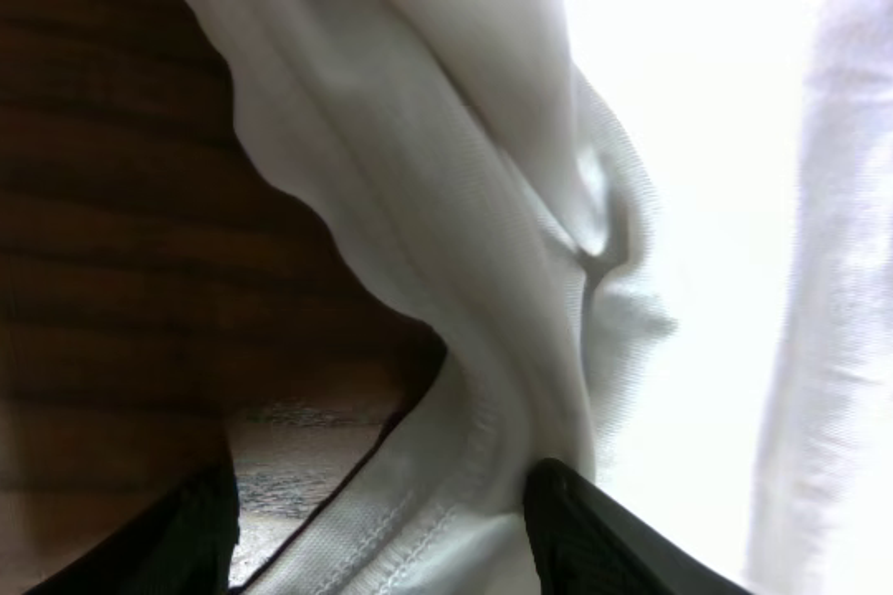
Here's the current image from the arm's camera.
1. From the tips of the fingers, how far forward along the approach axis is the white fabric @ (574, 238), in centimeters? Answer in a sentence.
Projected onto the approach axis, the distance from the fingertips to the white fabric @ (574, 238) comes to 2.7 cm.
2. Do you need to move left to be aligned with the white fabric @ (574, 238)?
No
